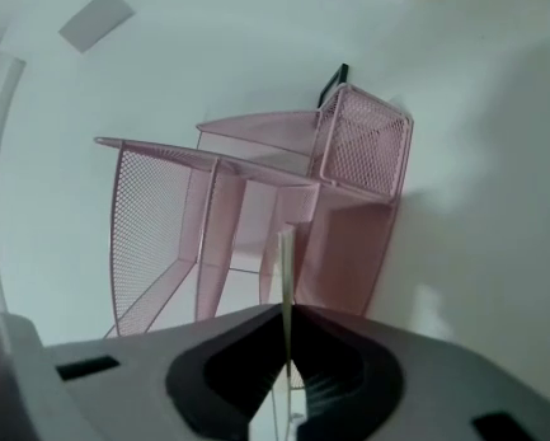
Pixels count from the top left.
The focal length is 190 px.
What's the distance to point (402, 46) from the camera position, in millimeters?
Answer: 148
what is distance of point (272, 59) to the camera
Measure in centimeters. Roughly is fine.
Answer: 44
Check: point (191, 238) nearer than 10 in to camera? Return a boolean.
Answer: False
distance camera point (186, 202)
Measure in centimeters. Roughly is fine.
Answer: 44
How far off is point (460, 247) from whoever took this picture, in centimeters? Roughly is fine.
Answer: 8
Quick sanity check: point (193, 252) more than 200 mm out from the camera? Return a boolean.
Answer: True
